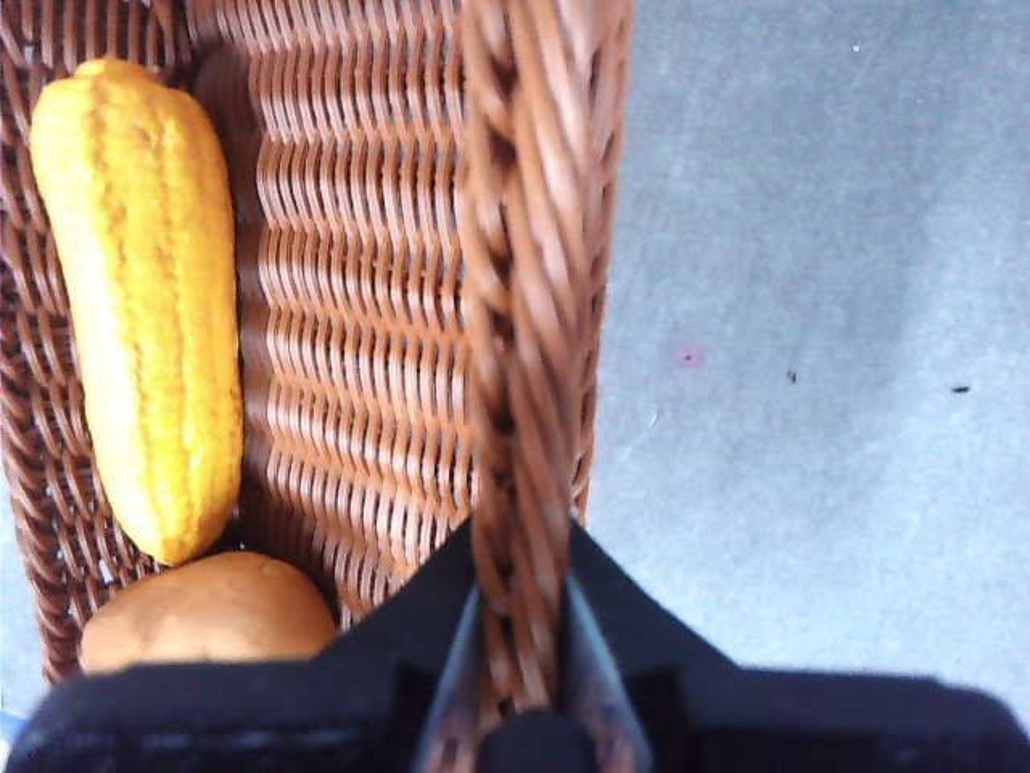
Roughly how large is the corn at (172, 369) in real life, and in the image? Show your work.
Real size: about 13.4 cm
Opposite edges: (106, 61), (209, 542)
Size in the image = sqrt((209 - 106)^2 + (542 - 61)^2) = 492 px
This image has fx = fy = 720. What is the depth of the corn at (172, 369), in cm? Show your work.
Depth = focal length * real size / size in the image = 720 * 13.4 / 492 = 19.6 cm
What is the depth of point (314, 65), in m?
0.184
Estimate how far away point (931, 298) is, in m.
0.246
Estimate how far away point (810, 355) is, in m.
0.260
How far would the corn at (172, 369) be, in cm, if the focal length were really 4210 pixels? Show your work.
Depth = focal length * real size / size in the image = 4210 * 13.4 / 492 = 114.7 cm
